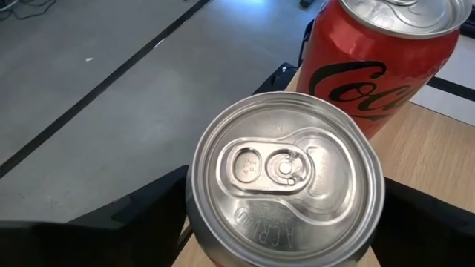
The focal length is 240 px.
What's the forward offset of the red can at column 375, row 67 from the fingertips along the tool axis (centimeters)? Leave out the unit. 1
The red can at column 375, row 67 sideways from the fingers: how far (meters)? 0.05 to the right
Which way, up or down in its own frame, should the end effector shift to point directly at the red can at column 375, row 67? up
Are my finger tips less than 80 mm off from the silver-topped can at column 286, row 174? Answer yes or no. Yes.
